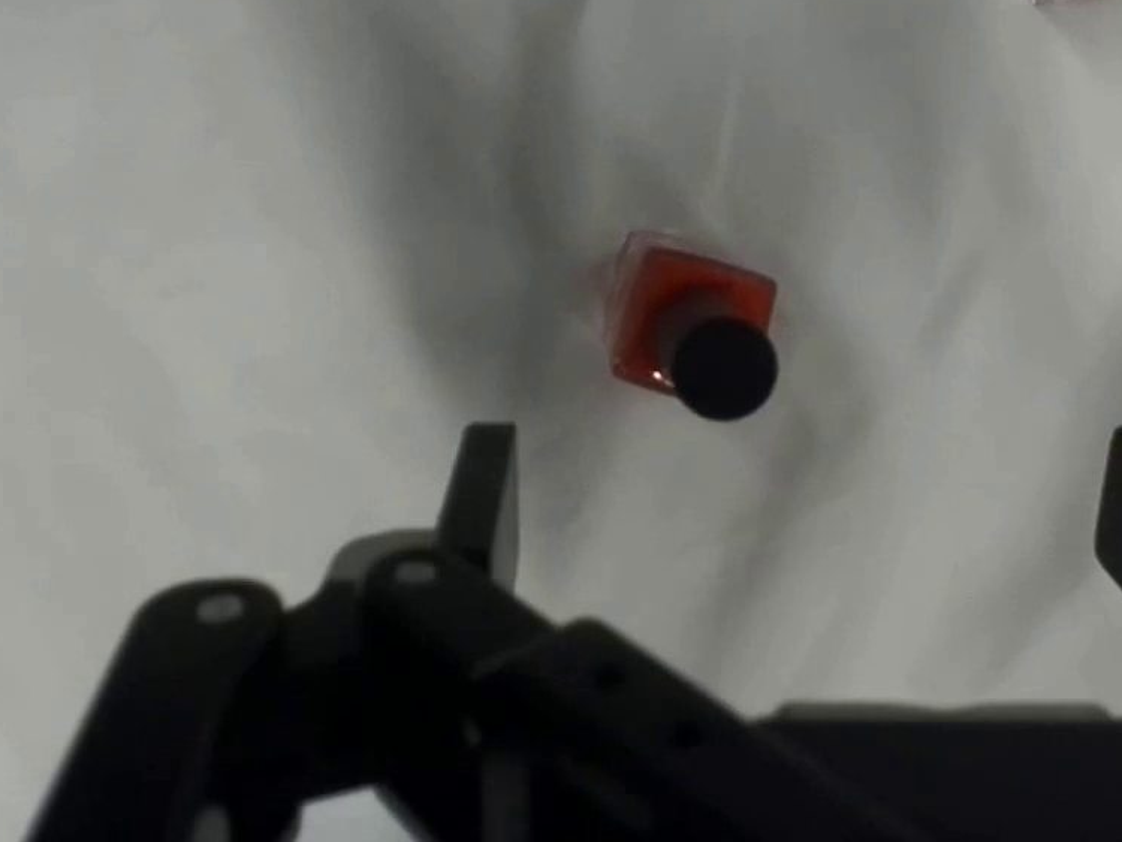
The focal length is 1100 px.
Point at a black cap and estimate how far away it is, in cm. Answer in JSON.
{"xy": [724, 368], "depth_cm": 17.5}
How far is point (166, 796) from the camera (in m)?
0.08
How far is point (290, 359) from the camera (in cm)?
24.9
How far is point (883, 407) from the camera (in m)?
0.26
